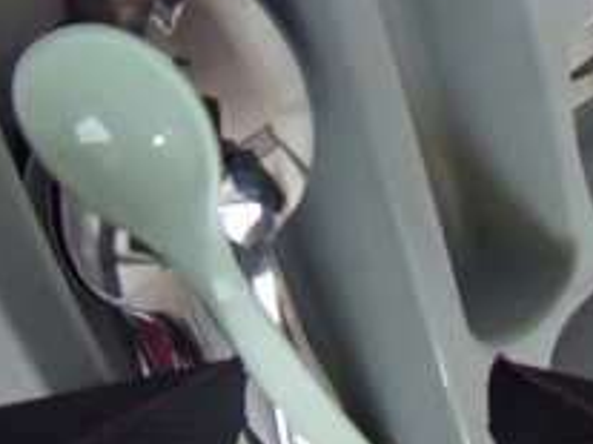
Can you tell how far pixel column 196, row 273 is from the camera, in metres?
0.101
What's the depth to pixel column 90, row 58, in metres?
0.087
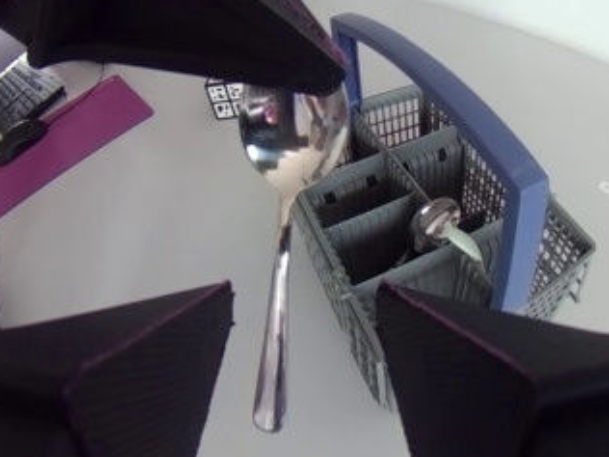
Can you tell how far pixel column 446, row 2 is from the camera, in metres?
0.728
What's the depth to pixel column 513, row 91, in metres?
0.523
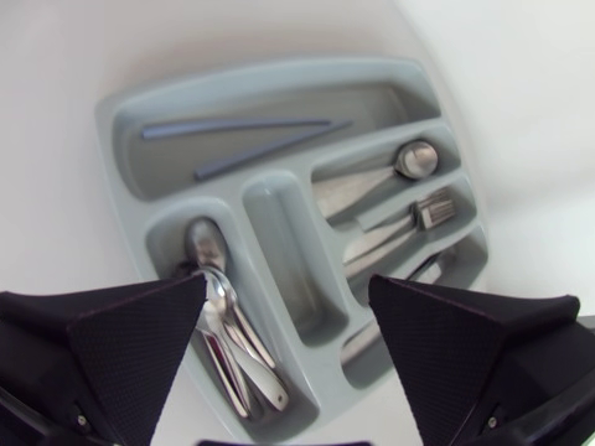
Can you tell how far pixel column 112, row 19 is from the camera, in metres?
0.168
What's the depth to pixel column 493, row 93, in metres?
0.403
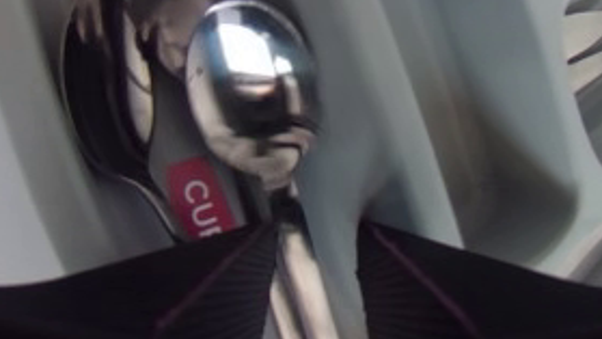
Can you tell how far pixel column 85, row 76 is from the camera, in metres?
0.092
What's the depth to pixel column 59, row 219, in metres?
0.082
